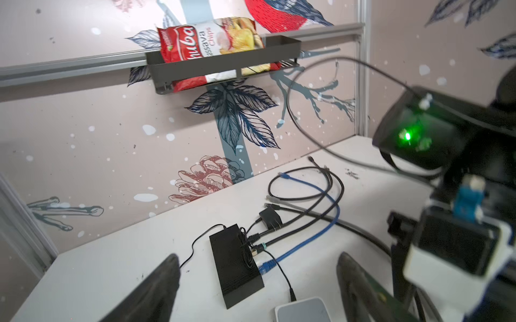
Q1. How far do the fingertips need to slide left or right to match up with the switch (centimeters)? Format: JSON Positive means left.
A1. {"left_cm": -6.5}

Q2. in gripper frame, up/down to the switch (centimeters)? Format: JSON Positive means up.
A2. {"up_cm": -19.7}

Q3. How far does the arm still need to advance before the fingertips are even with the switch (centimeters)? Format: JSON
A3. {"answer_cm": 7.2}

